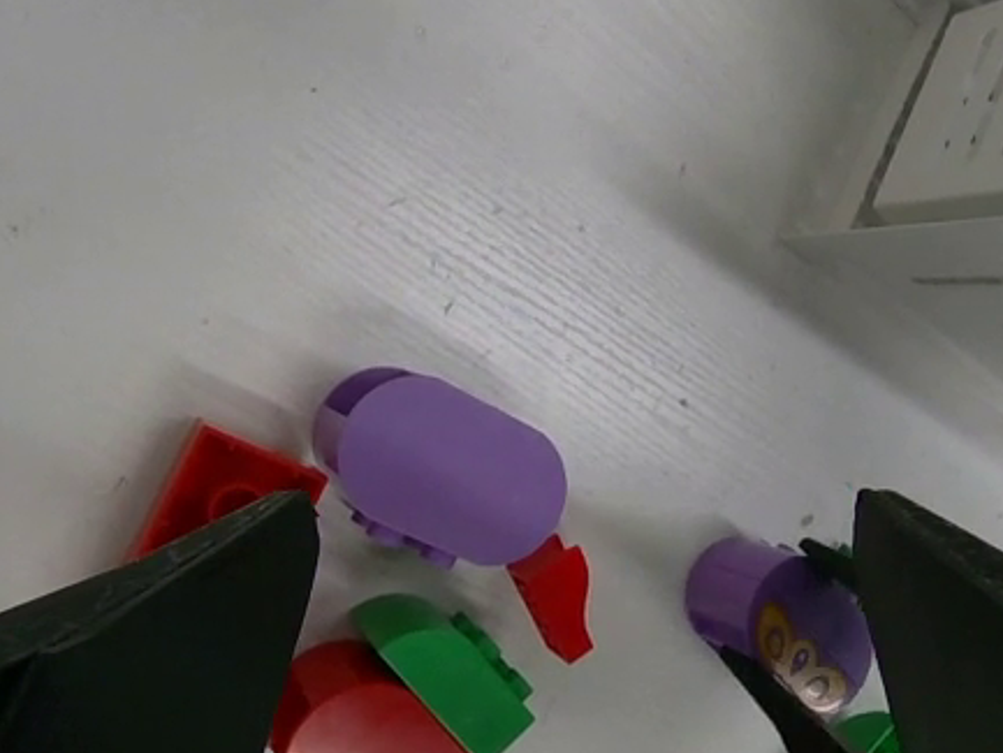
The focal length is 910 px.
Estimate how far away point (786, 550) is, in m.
0.293
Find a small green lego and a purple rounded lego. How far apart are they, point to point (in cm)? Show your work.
Small green lego: at (445, 659), depth ≈ 23.2 cm
Purple rounded lego: at (758, 601), depth ≈ 27.6 cm
Difference across the image ≈ 8.7 cm
Depth difference = 27.6 - 23.2 = 4.4 cm
Distance = √(difference across the image² + depth difference²) = √(8.7² + 4.4²) = 9.7 cm
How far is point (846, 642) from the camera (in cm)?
28.2
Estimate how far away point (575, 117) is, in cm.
26.6
